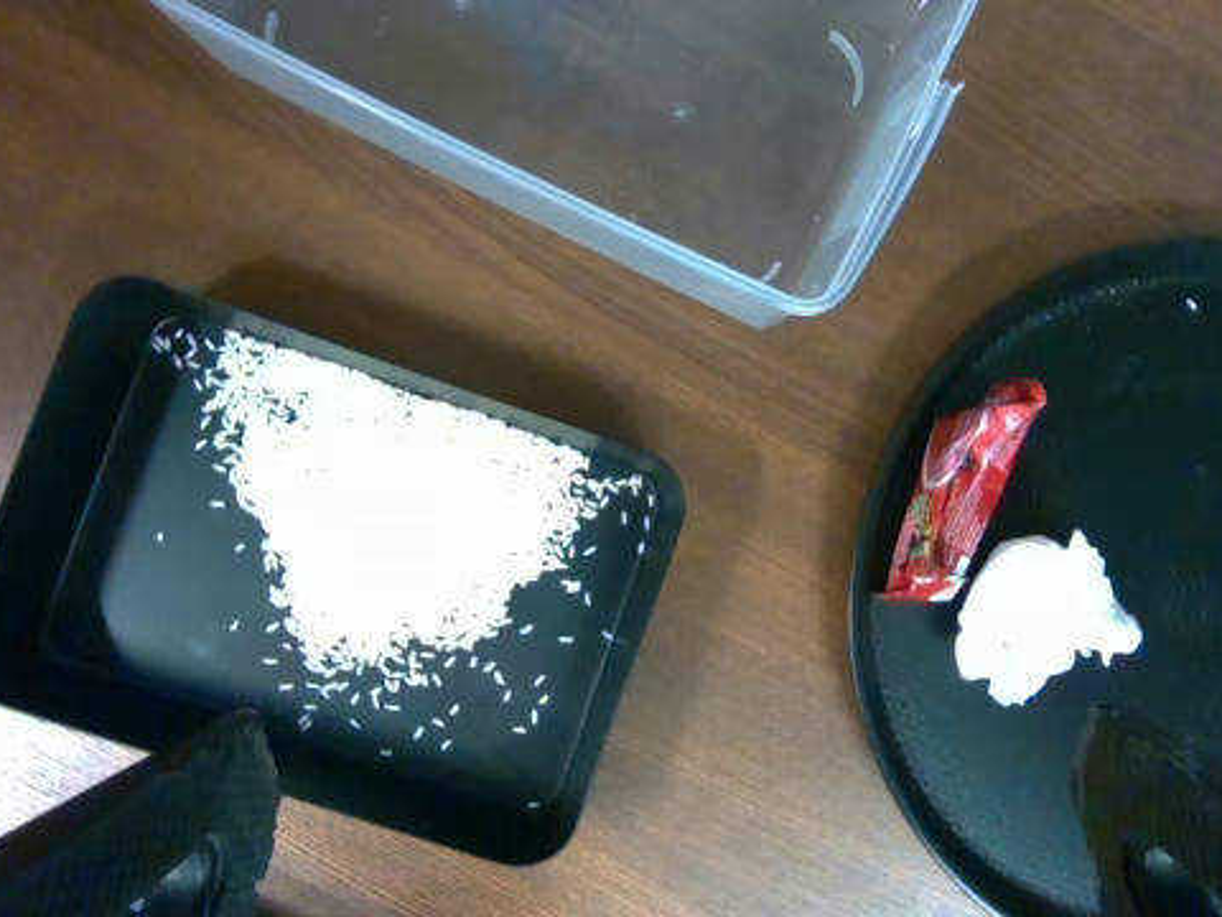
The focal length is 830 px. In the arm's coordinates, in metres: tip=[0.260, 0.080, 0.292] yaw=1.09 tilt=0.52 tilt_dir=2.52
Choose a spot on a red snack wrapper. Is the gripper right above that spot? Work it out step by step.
Red snack wrapper: at (976, 436)
Where the gripper would land: (631, 564)
Error right in the image ≈ 0.152 m
Error up in the image ≈ 0.060 m
Image right, in the arm's axes = (cos(yaw), sin(yaw)) = (cos(1.09), sin(1.09)) = (0.462, 0.887)
Image up, in the arm's axes = (-sin(yaw), cos(yaw)) = (-0.887, 0.462)
Move = error right · image right + error up · image up = 0.152 · (0.462, 0.887) + 0.060 · (-0.887, 0.462) = (0.017, 0.163) m
Goal = tip + move = (0.260, 0.080) + (0.017, 0.163) = (0.277, 0.243) m
Length of the move = √(0.017² + 0.163²) = 0.164 m
Lined up (within 0.02 m)? 0.164 ≥ 0.02, so no
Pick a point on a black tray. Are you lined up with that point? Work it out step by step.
Black tray: at (95, 645)
Where the gripper would land: (631, 564)
Error right in the image ≈ -0.242 m
Error up in the image ≈ -0.037 m
Image right, in the arm's axes = (cos(yaw), sin(yaw)) = (cos(1.09), sin(1.09)) = (0.462, 0.887)
Image up, in the arm's axes = (-sin(yaw), cos(yaw)) = (-0.887, 0.462)
Move = error right · image right + error up · image up = -0.242 · (0.462, 0.887) + (-0.037) · (-0.887, 0.462) = (-0.079, -0.232) m
Goal = tip + move = (0.260, 0.080) + (-0.079, -0.232) = (0.181, -0.152) m
Length of the move = √((-0.079)² + (-0.232)²) = 0.245 m
Lined up (within 0.02 m)? 0.245 ≥ 0.02, so no
